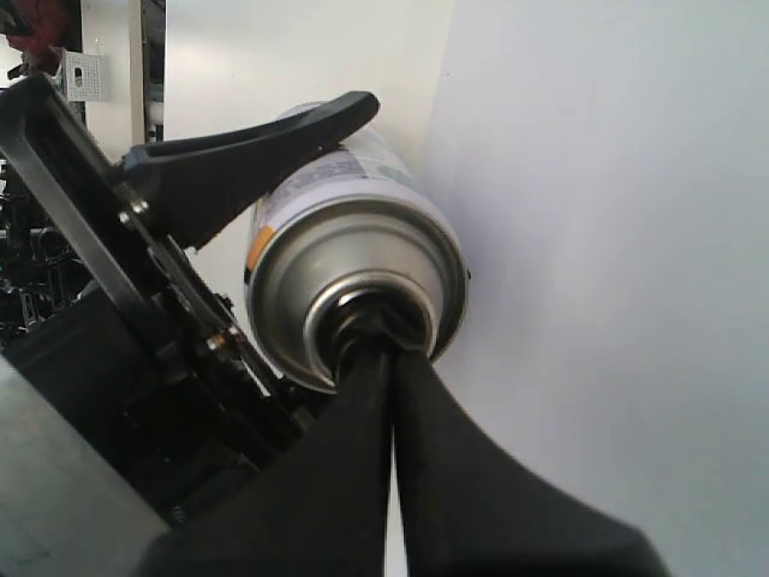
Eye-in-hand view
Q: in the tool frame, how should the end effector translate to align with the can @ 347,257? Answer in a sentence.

Adjust 0.010 meters left and 0.021 meters up.

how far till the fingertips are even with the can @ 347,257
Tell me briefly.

About 0.044 meters along the axis.

